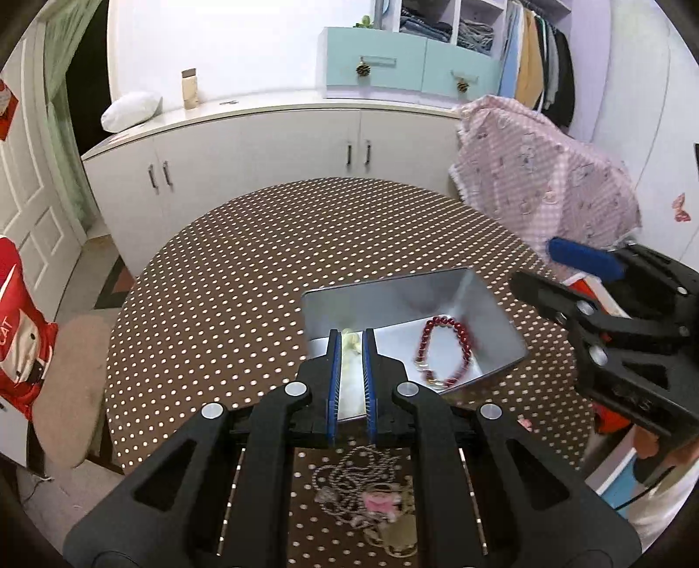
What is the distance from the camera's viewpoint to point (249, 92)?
40.29 inches

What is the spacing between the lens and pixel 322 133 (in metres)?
0.83

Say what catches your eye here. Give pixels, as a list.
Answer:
- red bead bracelet (445,353)
- beaded chain (353,476)

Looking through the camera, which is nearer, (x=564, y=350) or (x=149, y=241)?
(x=564, y=350)

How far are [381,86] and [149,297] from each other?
0.97 metres

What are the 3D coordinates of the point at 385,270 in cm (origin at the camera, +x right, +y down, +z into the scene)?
(3.7, 0.0, 29.5)

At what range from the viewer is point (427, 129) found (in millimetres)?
873

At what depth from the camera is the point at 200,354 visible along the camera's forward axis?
0.20 meters

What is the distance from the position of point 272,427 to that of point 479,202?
43.18 inches

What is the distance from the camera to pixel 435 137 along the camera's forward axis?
2.944 feet

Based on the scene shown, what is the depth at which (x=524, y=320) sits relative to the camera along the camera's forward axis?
0.816ft

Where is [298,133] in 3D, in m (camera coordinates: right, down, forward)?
(-0.178, -0.458, 0.811)

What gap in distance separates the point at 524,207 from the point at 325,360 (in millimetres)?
879

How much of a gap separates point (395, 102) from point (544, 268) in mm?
825

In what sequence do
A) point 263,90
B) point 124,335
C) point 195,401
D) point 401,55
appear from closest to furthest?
point 195,401 < point 124,335 < point 401,55 < point 263,90

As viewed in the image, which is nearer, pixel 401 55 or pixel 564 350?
pixel 564 350

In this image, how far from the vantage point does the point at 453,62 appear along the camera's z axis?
0.76m

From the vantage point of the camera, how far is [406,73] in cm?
79.2
